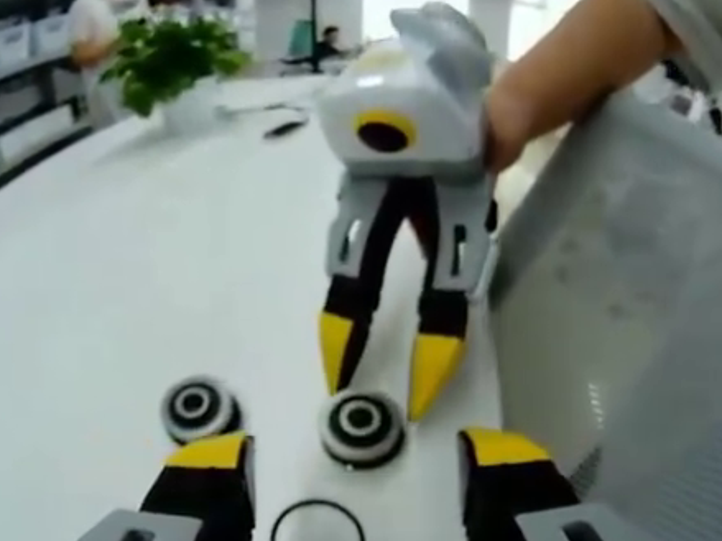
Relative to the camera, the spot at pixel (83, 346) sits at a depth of 202 millimeters.
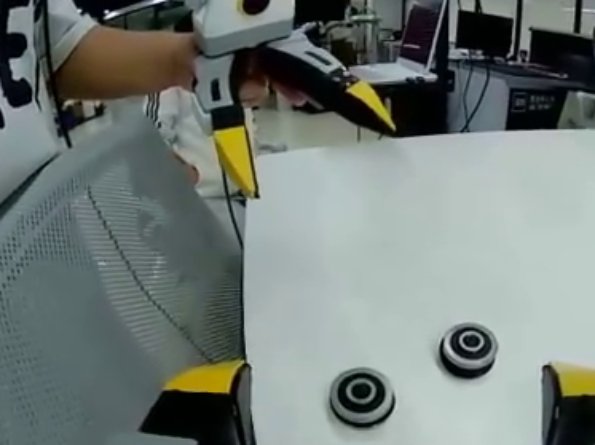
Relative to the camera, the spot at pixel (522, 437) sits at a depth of 151 millimeters.
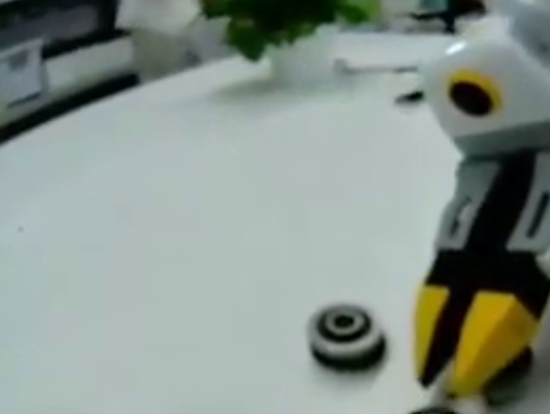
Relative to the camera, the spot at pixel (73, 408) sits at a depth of 235 millimeters.
